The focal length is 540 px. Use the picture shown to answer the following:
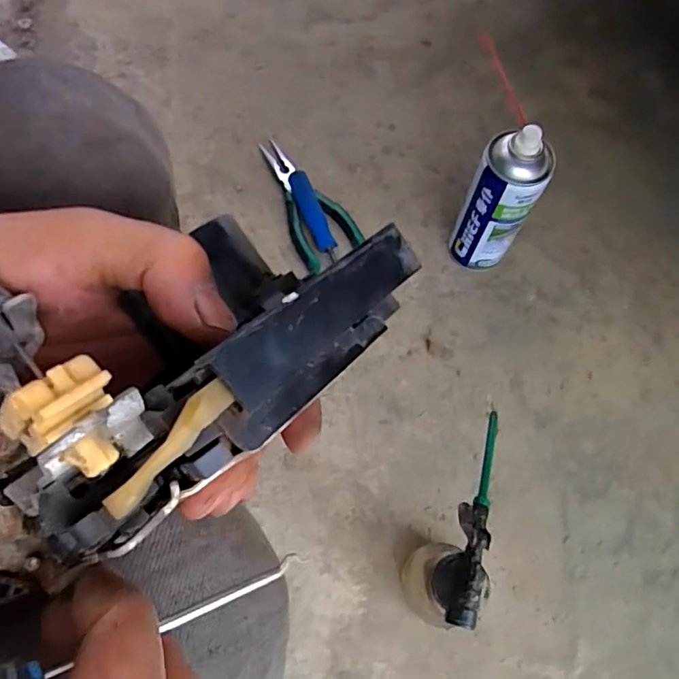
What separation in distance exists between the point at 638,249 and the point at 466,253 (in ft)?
0.690

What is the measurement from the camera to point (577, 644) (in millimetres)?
485

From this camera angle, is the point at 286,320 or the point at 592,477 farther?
the point at 592,477

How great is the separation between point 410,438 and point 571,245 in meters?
0.295

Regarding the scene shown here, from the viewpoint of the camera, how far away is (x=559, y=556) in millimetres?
520

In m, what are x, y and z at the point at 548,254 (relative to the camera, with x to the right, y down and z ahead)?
(0.240, -0.098, 0.623)

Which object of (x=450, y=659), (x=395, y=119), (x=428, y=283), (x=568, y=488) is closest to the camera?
(x=450, y=659)

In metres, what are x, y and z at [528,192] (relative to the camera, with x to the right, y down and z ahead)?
(0.172, -0.133, 0.492)

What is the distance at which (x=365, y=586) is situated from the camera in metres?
0.504

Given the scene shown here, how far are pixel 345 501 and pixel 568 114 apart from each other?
0.563 m

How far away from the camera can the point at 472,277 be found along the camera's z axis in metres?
0.625

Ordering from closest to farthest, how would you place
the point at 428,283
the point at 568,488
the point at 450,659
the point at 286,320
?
the point at 286,320, the point at 450,659, the point at 568,488, the point at 428,283

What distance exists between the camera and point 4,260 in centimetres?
16.1

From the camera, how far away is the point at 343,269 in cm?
15.5

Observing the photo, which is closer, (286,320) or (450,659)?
(286,320)

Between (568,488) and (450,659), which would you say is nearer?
(450,659)

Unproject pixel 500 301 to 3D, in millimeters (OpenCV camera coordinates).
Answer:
(180, -43, 607)

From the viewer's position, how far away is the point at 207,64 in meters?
0.722

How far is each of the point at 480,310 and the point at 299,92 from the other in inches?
15.45

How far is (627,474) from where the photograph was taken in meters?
0.547

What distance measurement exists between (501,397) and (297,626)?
11.69 inches

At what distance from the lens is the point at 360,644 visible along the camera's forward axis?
1.597ft

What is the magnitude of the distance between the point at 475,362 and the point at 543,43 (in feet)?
1.617
